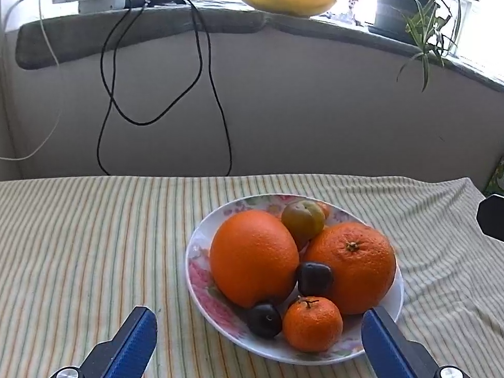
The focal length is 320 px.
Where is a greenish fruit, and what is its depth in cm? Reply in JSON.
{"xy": [303, 218], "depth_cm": 24.2}
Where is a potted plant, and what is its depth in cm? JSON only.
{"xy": [413, 9], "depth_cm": 40.9}
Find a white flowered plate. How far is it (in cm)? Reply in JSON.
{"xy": [197, 265], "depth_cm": 23.5}
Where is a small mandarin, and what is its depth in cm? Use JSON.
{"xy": [312, 323], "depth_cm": 18.0}
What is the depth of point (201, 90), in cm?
48.1
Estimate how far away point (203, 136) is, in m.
0.536
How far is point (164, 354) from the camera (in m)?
0.204
